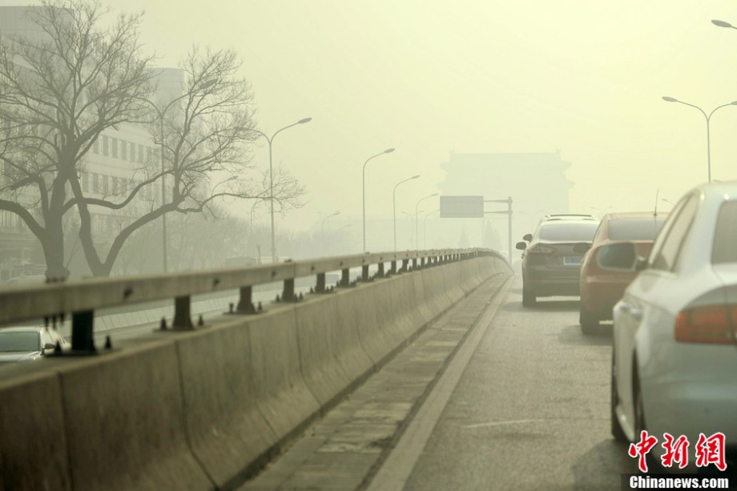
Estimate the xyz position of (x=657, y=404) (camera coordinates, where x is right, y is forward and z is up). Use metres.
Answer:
(1.26, 9.38, -0.69)

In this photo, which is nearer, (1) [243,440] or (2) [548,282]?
(1) [243,440]

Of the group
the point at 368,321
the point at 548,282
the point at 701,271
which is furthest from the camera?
the point at 548,282

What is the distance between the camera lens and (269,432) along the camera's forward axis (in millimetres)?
13166

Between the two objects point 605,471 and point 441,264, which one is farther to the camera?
point 441,264

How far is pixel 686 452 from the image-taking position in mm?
9109

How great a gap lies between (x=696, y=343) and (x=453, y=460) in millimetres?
4317

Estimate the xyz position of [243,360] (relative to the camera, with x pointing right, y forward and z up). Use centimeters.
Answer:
(-74, 1286, -69)

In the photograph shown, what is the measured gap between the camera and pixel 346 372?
18.6 metres

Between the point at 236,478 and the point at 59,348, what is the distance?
274cm

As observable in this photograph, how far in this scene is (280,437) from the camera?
1347 centimetres

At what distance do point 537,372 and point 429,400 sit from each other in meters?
3.87

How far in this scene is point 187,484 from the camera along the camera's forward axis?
10.2m

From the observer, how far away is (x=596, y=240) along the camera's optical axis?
99.4 ft

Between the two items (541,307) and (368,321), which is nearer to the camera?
(368,321)

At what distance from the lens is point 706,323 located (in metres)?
8.97

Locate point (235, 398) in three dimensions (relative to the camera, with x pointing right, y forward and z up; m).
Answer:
(-0.76, 12.31, -0.87)

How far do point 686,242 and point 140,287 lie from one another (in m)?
2.56

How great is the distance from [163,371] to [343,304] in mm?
9219

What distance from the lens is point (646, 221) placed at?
30.5m

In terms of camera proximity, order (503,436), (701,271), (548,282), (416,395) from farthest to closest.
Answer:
(548,282) > (416,395) > (503,436) > (701,271)

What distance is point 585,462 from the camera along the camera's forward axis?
42.1ft

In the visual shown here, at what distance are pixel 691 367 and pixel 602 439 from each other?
5.31m
